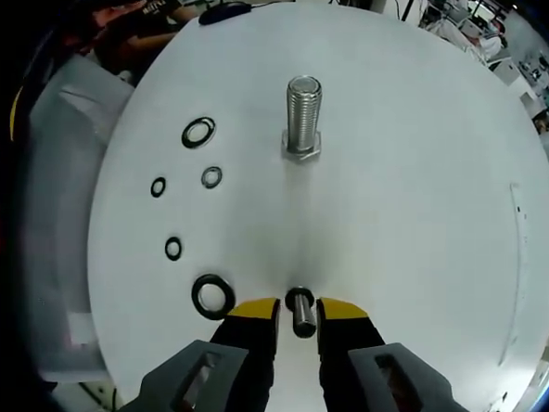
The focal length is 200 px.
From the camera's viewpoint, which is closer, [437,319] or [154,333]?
[437,319]

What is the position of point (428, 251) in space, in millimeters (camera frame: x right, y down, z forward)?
(125, 37, 121)

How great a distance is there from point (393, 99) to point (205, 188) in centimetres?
20.7

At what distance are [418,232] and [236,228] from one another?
0.143 metres

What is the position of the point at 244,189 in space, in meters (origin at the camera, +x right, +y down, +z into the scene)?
(-0.023, -0.012, 0.147)

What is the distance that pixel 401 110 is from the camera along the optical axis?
0.156 m

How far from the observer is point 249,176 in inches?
5.89

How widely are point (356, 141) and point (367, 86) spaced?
8.2cm

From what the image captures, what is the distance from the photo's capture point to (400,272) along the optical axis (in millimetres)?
120

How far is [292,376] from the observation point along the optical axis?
108 millimetres

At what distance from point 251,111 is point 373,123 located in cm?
11.2

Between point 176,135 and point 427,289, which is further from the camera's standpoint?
point 176,135

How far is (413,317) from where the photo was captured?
0.109 meters

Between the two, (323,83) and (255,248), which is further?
(323,83)

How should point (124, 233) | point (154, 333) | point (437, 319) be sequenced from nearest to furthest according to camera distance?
point (437, 319)
point (154, 333)
point (124, 233)

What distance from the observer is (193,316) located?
127 mm

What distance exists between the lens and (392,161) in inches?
5.61

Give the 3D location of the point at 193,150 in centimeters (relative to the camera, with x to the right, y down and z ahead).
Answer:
(-7.3, -5.0, 16.2)

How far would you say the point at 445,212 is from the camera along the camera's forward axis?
4.98 inches

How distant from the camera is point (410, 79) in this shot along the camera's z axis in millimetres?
169

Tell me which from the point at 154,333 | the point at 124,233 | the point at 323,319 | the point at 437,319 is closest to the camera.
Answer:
the point at 323,319

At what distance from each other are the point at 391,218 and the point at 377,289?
0.179 ft

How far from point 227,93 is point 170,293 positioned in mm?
195
